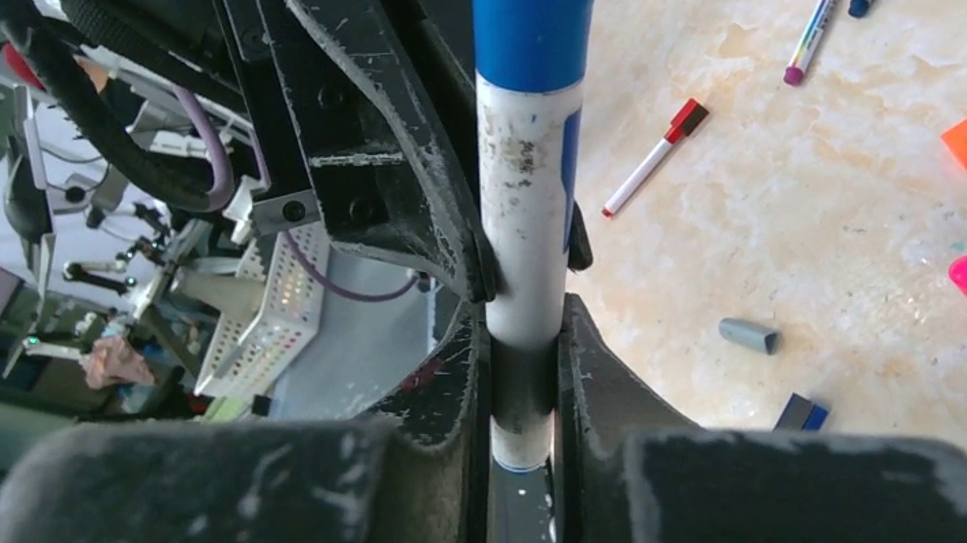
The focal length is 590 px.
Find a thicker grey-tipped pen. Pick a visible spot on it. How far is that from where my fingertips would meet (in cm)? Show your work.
Where the fingertips would meet: at (532, 306), depth ≈ 14.9 cm
Thicker grey-tipped pen: at (749, 335), depth ≈ 30.0 cm
Forward = object depth - fingertip depth = 30.0 - 14.9 = 15.1 cm
Right of the fingertips ≈ 10.7 cm
Down from the fingertips ≈ 3.6 cm
Distance = √(forward² + right² + down²) = √(15.1² + 10.7² + 3.6²) = 18.9 cm
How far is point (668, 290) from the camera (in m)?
0.369
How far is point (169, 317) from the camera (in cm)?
338.1
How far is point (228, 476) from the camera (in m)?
0.032
